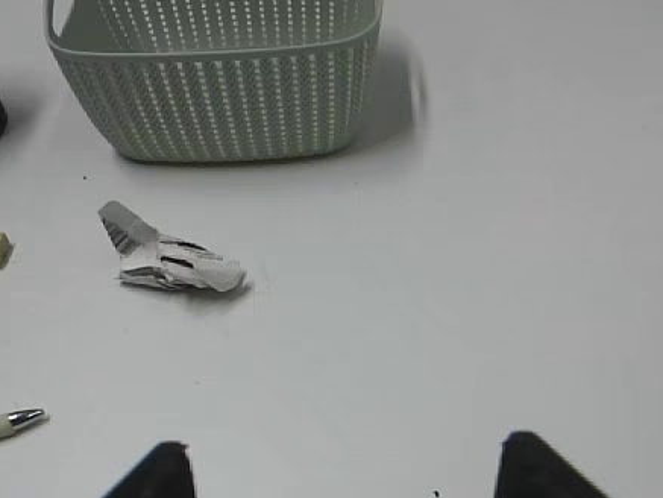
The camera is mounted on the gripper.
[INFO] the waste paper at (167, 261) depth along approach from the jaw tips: 31.6 centimeters
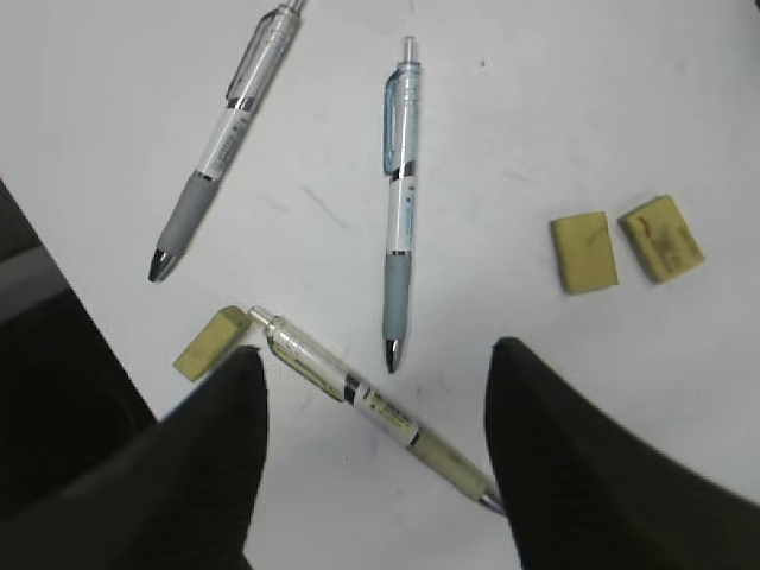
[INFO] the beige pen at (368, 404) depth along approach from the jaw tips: 11.1 centimeters
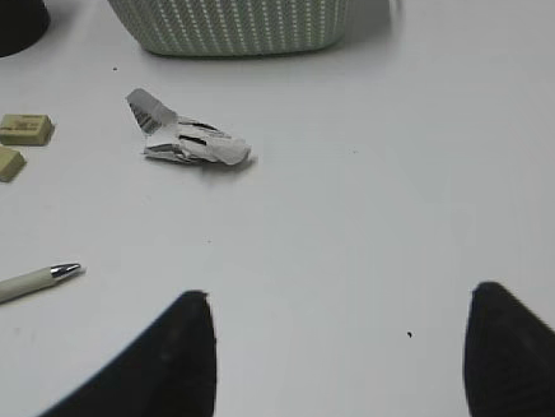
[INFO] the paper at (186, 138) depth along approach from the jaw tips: 31.8 centimeters
